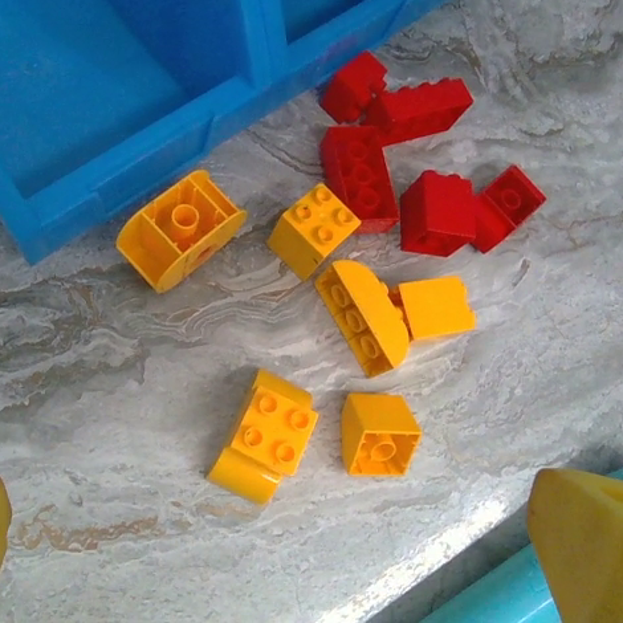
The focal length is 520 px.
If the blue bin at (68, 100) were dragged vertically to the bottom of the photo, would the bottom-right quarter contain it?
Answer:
No
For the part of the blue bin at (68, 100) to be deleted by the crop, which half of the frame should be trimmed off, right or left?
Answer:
Left
